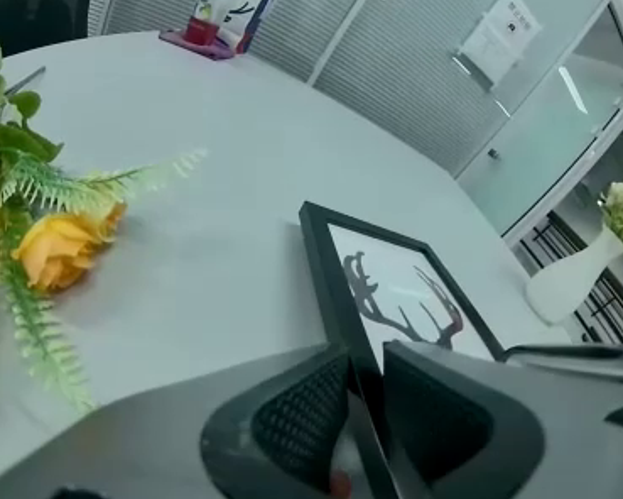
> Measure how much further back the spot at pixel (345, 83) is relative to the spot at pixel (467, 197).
The extra depth of the spot at pixel (345, 83) over the spot at pixel (467, 197) is 13.2 in.
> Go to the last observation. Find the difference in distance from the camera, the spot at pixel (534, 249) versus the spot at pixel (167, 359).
The depth of the spot at pixel (534, 249) exceeds that of the spot at pixel (167, 359) by 61.8 in.
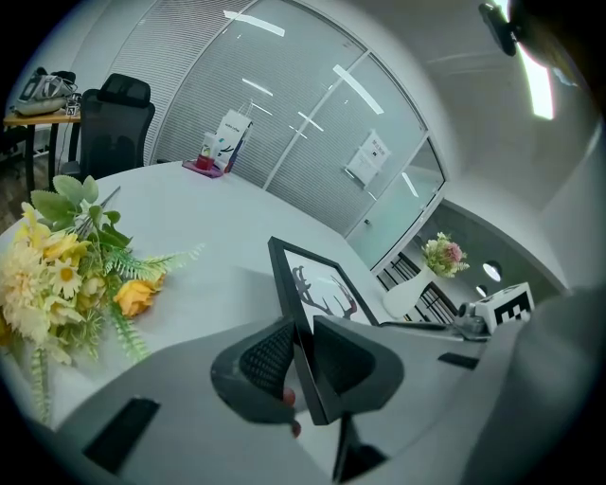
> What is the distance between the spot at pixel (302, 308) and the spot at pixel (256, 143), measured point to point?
The distance from the spot at pixel (302, 308) to the spot at pixel (256, 143) is 50.7 in.
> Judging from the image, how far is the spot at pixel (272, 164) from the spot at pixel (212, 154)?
The Euclidean distance from the spot at pixel (272, 164) to the spot at pixel (212, 154) measures 29.7 in.
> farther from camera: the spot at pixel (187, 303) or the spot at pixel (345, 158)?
Given the spot at pixel (187, 303) and the spot at pixel (345, 158), the farther one from the lens is the spot at pixel (345, 158).
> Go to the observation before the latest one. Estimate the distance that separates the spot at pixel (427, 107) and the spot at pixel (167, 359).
The actual distance between the spot at pixel (427, 107) and the spot at pixel (167, 359) is close to 56.9 in.
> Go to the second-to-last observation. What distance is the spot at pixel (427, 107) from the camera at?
Relative to the camera, the spot at pixel (427, 107) sits at a depth of 43.9 in.
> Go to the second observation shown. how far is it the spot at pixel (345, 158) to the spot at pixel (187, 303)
The actual distance between the spot at pixel (345, 158) and the spot at pixel (187, 303) is close to 57.4 in.
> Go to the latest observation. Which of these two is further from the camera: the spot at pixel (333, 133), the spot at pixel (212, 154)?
Comparing how far the spot at pixel (333, 133) and the spot at pixel (212, 154) are from the camera, the farther is the spot at pixel (333, 133).
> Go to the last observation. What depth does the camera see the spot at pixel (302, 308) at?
In camera coordinates, the spot at pixel (302, 308) has a depth of 4.8 in.
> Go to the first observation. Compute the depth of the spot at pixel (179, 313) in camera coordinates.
The scene depth at the spot at pixel (179, 313) is 5.2 in.
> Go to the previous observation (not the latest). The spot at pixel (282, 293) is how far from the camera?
The distance between the camera and the spot at pixel (282, 293) comes out to 6.7 in.
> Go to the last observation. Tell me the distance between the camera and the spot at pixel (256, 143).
Measured from the camera, the spot at pixel (256, 143) is 39.2 in away.
